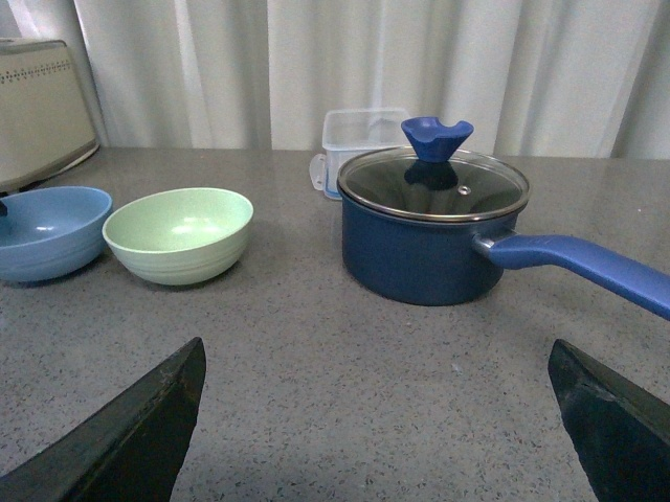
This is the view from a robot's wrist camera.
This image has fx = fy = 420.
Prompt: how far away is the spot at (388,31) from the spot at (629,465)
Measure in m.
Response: 0.676 m

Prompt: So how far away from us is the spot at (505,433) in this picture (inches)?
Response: 9.9 in

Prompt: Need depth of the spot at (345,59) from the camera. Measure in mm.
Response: 666 mm

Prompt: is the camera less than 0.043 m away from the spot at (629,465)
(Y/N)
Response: N

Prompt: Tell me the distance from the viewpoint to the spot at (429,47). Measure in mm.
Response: 650 mm

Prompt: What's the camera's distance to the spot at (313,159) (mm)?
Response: 679 mm

